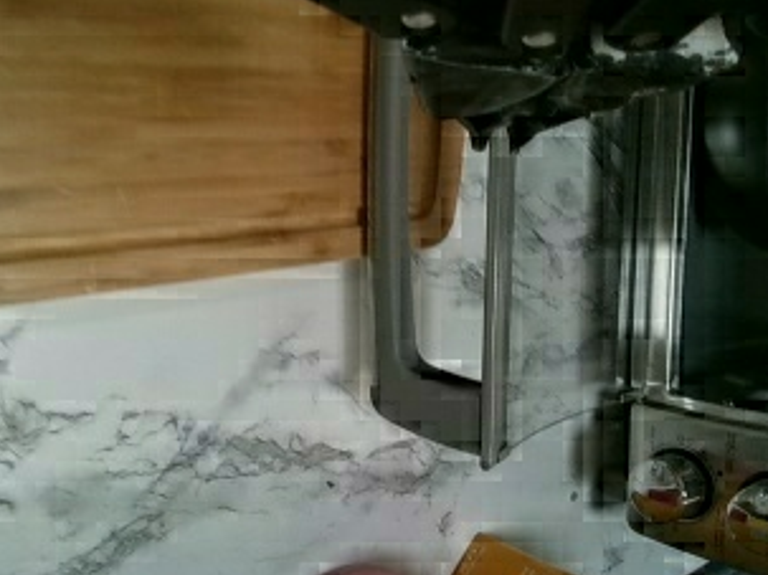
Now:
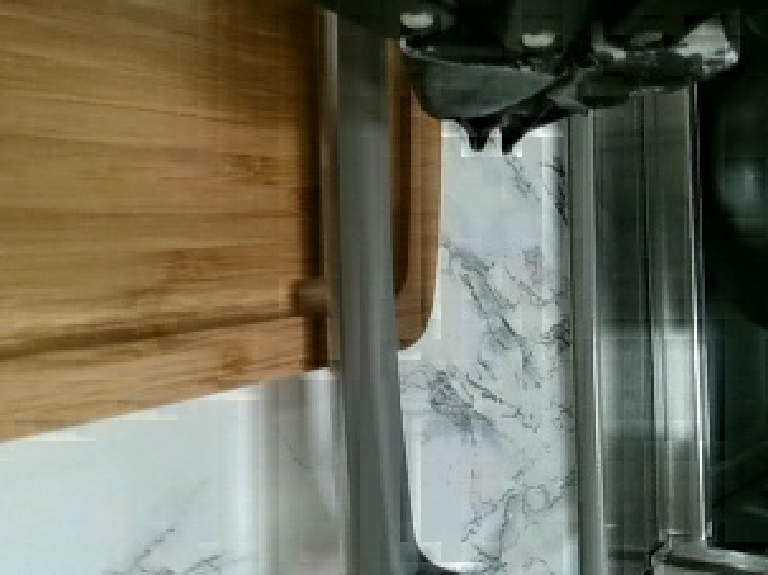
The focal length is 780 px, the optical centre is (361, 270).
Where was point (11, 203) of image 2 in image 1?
[213, 172]
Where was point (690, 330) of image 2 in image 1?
[673, 242]
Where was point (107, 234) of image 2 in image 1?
[257, 185]
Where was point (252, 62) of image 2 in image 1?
[335, 86]
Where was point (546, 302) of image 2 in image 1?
[573, 220]
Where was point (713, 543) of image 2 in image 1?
[675, 392]
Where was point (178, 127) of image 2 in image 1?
[293, 128]
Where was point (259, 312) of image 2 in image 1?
[338, 224]
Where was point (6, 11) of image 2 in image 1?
[210, 82]
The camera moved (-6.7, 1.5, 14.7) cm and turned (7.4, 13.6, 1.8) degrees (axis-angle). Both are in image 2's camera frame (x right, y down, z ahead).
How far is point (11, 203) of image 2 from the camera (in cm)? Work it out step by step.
Same point in image 1: (213, 172)
Lens distortion: small
Corrected for the turn = (213, 172) rotated by (-7.4, -13.6, -1.8) degrees = (8, 278)
Shift in y = 278 - 203 = 75 px
Pixels from centre = 278 - 270 = 8 px
Depth = (focal length * move down - pixels from centre * move ahead) / shift = (780 * 1.5 - 8 * 14.7) / 75 = (1170 - 117.6) / 75 = 1052.4 / 75 = 14.0 cm
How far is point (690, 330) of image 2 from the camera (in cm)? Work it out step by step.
Same point in image 1: (673, 242)
Lens distortion: small
Corrected for the turn = (673, 242) rotated by (-7.4, -13.6, -1.8) degrees = (474, 336)
Shift in x = 474 - 690 = -216 px
Pixels from centre = 474 - 361 = 113 px
Depth = (focal length * move right - pixels from centre * move ahead) / shift = (780 * (-6.7) - 113 * 14.7) / (-216) = (-5226 - 1661.1) / (-216) = -6887.1 / (-216) = 31.9 cm
